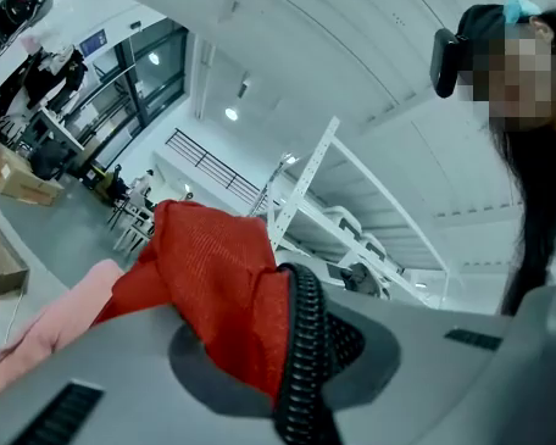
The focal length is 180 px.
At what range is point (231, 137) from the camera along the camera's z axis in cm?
647.8

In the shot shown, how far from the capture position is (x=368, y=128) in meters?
1.57

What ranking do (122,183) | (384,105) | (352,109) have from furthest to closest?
(122,183), (352,109), (384,105)

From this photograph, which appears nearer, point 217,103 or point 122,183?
point 122,183

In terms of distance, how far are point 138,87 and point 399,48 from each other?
201.47 inches

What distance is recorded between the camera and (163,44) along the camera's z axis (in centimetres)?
262.5

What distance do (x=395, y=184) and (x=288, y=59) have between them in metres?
2.07

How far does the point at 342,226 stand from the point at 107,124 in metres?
5.29

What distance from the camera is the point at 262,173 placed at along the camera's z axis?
22.933ft

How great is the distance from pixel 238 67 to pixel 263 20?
3658 millimetres

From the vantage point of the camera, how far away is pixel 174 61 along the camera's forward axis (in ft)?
11.42

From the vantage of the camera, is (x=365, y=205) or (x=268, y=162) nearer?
(x=365, y=205)

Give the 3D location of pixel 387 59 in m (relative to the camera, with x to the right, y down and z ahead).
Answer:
(0.909, -1.274, 0.997)

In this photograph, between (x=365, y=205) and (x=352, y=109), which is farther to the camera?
(x=352, y=109)

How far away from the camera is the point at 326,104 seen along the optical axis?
1.68 m

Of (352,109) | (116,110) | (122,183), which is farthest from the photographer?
(122,183)

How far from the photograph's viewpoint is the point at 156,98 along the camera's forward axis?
3.97 meters

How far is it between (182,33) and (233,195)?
5.25 m

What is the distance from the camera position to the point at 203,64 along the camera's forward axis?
3.84m

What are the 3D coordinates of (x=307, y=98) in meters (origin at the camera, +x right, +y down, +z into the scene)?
(0.335, -1.335, 1.692)

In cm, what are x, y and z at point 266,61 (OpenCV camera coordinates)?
(-11.1, -157.7, 139.0)

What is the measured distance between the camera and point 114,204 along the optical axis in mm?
3721

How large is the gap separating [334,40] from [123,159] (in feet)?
18.98
